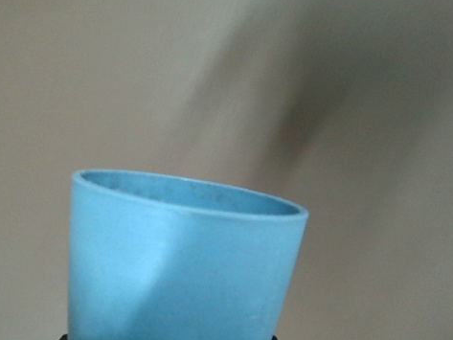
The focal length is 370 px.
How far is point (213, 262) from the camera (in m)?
0.09
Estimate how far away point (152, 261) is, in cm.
9.2
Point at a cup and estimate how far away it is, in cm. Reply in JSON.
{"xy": [183, 261], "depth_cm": 9.2}
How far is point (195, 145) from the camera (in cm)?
42.2
